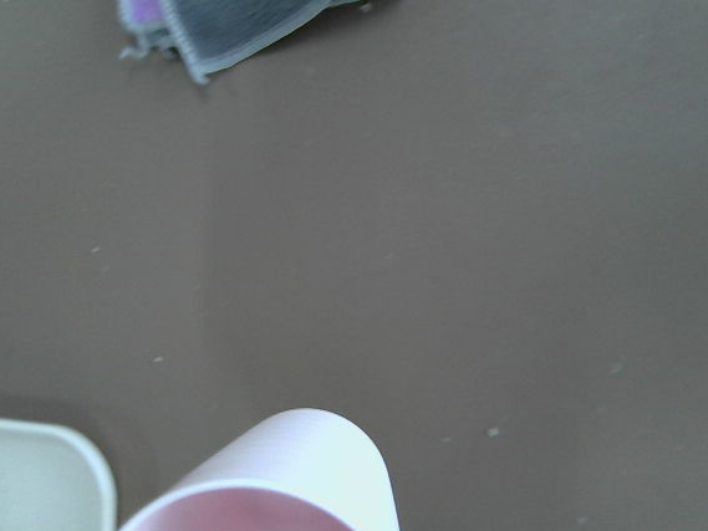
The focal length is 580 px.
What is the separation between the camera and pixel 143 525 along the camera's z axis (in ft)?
0.466

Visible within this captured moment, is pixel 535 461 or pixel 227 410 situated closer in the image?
pixel 535 461

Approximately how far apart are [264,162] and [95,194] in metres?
0.087

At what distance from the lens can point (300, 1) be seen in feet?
0.809

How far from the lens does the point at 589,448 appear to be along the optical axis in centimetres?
22.7

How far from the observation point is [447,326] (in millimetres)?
240

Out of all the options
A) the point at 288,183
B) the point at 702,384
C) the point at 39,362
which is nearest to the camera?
the point at 702,384

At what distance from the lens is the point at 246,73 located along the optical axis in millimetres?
262

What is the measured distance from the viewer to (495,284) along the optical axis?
0.236 meters

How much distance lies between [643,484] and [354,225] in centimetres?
15.4

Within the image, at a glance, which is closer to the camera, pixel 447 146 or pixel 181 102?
pixel 447 146

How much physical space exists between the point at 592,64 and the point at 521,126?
0.119 feet

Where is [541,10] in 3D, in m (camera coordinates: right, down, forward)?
(0.077, -0.104, 0.236)

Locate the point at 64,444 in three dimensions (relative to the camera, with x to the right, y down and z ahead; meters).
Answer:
(-0.138, 0.086, 0.274)

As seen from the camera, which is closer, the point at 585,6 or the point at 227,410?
the point at 585,6

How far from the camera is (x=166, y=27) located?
26.2 cm

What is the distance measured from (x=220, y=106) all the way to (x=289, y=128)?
1.39 inches

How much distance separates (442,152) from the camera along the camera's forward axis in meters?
0.242

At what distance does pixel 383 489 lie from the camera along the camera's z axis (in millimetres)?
183

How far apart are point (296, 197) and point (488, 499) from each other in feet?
0.494

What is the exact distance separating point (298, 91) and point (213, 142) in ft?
0.150

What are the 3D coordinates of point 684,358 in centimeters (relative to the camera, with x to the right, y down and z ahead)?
(12.7, 3.6, 22.1)

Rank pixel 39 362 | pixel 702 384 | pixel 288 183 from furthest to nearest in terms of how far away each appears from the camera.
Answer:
pixel 39 362, pixel 288 183, pixel 702 384
